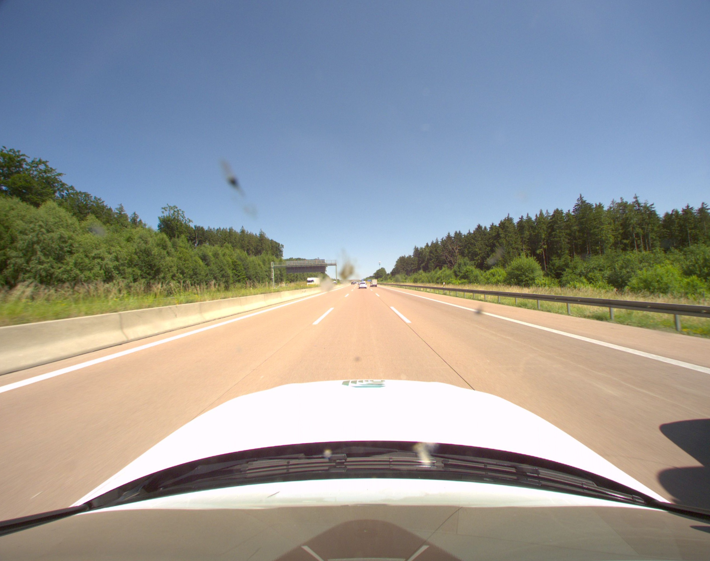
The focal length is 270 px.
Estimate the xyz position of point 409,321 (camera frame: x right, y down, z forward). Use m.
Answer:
(1.88, 1.57, 10.03)

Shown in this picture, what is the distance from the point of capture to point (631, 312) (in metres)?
10.9

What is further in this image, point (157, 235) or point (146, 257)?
point (157, 235)

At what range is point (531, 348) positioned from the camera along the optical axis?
5767 millimetres

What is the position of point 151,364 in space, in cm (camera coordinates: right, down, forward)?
(-401, 163, 511)

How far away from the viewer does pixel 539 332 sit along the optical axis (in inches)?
295

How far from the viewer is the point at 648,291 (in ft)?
89.1

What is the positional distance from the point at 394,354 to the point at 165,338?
265 inches

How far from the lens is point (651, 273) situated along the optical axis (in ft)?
77.5

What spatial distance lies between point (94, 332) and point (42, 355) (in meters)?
1.21

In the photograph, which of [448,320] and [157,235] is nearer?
[448,320]

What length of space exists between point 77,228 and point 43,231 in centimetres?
1030

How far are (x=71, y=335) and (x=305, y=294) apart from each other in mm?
24133

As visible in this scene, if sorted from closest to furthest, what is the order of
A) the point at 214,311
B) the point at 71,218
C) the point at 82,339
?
the point at 82,339 → the point at 214,311 → the point at 71,218

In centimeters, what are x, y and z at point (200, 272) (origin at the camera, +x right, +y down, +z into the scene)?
(-3738, -145, 6218)

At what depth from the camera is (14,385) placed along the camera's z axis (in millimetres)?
4163

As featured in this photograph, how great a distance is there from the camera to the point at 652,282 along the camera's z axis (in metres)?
23.5

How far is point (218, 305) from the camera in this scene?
12076 millimetres

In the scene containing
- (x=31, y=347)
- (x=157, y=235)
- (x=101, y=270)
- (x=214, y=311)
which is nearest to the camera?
(x=31, y=347)

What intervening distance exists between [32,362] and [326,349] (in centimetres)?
561

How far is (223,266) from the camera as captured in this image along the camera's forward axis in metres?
70.2

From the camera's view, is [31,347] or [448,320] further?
[448,320]

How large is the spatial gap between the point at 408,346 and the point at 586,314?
9447 millimetres
